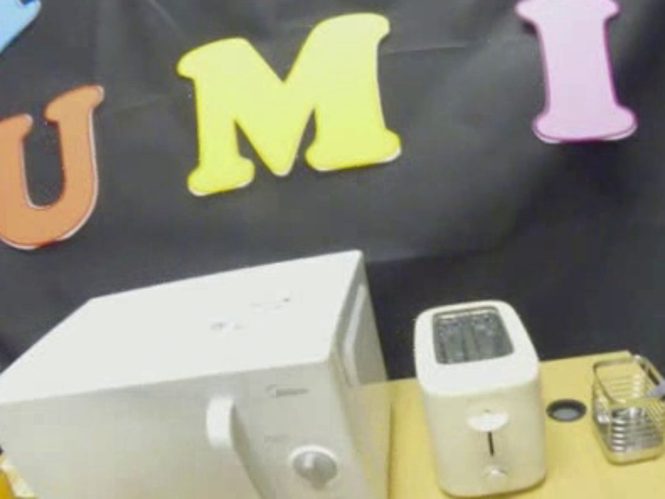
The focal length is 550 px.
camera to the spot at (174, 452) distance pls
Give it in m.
0.453 metres
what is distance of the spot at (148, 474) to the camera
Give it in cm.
47.0 centimetres
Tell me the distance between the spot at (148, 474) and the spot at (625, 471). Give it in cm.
51.4 centimetres
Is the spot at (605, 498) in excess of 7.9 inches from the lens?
Yes
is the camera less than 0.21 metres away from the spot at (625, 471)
No
